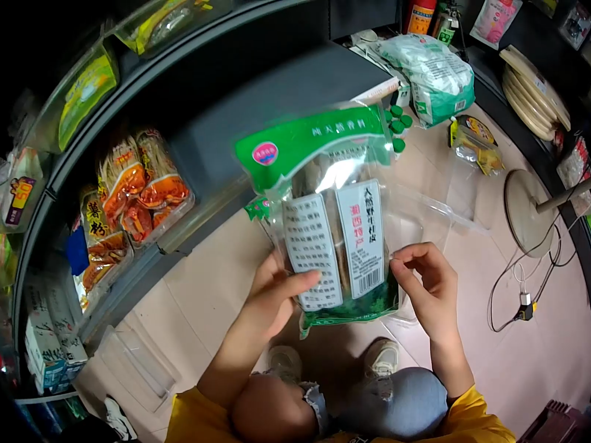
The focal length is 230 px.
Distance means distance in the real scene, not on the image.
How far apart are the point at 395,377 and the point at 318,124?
0.31 metres

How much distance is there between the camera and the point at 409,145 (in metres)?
0.72

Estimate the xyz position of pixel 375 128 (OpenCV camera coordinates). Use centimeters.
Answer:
(6.8, -8.1, 17.6)

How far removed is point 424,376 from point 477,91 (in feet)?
5.12

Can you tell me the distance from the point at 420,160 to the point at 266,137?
70.7cm

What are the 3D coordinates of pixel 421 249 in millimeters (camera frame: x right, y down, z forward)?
(124, 28, 200)

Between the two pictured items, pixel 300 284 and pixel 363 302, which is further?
pixel 363 302

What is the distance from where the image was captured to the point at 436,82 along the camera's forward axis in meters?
0.55

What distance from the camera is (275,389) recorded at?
0.23 meters

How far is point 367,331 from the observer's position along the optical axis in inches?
21.91

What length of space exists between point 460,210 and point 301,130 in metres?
0.71

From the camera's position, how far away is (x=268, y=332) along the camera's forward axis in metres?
0.22

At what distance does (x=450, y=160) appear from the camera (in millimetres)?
680

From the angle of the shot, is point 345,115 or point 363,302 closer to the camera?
point 345,115

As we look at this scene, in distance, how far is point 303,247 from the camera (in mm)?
188

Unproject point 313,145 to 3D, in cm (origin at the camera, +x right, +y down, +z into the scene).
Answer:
(1.3, -6.0, 17.2)

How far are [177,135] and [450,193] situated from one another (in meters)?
1.01

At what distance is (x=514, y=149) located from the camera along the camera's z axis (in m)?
0.64

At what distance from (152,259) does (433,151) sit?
98.7 cm

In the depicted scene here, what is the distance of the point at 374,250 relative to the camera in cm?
20.1
